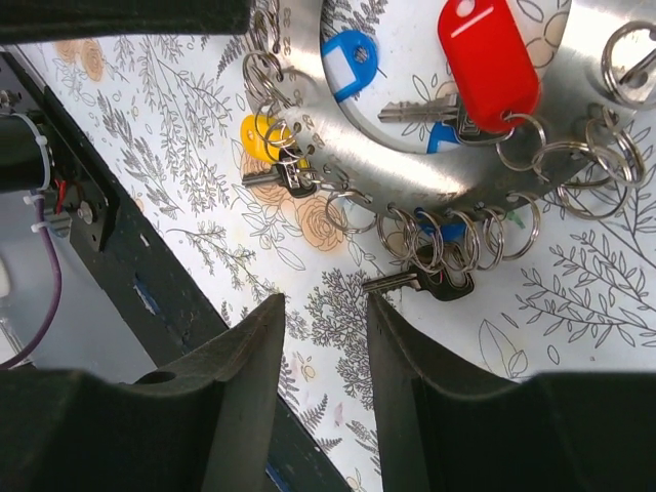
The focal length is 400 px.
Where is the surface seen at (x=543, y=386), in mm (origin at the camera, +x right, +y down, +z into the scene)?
(18, 12, 34)

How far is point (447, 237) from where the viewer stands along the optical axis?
155 mm

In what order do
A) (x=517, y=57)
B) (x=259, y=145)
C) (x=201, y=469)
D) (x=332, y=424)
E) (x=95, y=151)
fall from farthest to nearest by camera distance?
1. (x=95, y=151)
2. (x=332, y=424)
3. (x=259, y=145)
4. (x=517, y=57)
5. (x=201, y=469)

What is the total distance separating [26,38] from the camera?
78mm

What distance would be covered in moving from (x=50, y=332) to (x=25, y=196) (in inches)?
7.79

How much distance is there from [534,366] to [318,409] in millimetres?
130

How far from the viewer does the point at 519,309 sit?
0.150 metres

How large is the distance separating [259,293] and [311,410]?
7.7 cm

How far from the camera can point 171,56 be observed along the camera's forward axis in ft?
0.742

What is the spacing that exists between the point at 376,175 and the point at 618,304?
0.096 metres

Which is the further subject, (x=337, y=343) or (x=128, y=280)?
(x=128, y=280)

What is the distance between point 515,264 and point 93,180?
31.0 centimetres

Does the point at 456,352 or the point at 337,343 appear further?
the point at 337,343

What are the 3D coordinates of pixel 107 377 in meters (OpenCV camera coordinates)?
(-0.248, 0.143, 0.448)

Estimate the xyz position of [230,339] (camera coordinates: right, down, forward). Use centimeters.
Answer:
(-2.4, 2.2, 9.8)

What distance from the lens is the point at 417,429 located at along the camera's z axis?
0.065 m

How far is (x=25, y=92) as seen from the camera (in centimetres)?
34.4

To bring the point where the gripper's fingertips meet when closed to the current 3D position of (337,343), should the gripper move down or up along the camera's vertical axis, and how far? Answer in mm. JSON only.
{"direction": "down", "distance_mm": 30}

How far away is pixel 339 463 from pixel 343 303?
0.109 meters

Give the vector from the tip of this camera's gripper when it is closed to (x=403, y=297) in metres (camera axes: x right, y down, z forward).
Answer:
(0.035, 0.002, 0.030)

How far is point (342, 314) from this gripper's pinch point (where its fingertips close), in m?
0.057

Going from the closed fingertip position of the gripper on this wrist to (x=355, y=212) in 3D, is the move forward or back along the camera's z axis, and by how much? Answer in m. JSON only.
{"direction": "forward", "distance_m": 0.033}

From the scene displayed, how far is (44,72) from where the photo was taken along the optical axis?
12.76 inches

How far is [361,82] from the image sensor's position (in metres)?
0.159

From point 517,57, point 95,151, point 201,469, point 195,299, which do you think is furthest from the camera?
point 95,151

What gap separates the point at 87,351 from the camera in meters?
0.463

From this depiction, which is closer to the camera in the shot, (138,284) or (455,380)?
(455,380)
